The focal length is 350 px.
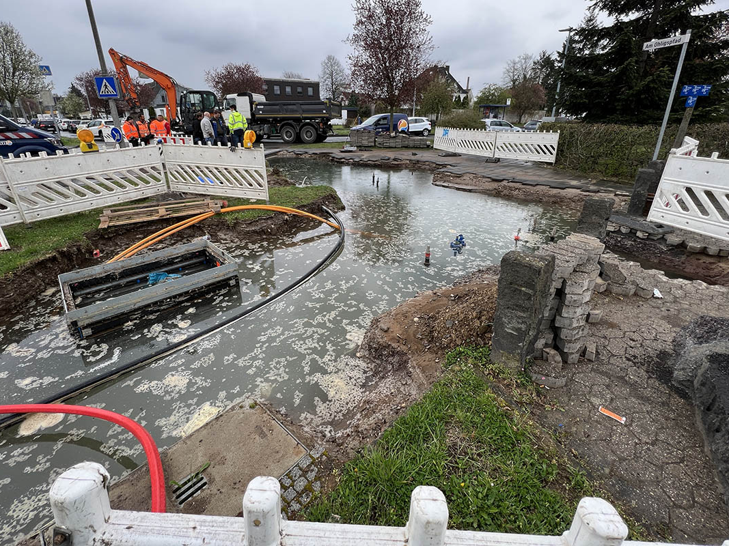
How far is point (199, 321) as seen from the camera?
4227 millimetres

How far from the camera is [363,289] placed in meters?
5.13

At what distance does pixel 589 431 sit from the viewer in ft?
8.44

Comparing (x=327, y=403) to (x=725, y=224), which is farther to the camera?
(x=725, y=224)

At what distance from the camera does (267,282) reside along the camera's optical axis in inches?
206

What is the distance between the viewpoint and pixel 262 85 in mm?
38821

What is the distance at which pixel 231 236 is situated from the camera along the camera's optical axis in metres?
6.77

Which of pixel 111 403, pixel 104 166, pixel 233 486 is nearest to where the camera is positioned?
pixel 233 486

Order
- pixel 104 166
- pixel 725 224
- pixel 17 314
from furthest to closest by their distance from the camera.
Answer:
pixel 104 166
pixel 725 224
pixel 17 314

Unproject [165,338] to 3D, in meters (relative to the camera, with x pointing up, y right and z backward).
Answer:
(-0.75, -2.27, -3.85)

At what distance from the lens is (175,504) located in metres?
1.99

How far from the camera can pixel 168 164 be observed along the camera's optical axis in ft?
26.9

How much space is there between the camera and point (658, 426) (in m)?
2.62

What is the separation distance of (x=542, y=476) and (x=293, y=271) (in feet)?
14.1

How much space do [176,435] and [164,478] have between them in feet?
2.08

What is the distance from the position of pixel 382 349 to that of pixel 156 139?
9.67 m

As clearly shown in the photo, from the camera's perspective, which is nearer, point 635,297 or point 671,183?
point 635,297

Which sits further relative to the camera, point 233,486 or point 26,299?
point 26,299

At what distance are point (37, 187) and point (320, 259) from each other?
212 inches

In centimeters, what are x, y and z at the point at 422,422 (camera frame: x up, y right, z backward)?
(-104, 40, -245)

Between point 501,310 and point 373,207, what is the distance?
271 inches

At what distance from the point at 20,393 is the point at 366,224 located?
6.35m

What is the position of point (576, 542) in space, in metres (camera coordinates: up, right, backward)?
(-0.72, 0.56, -0.96)
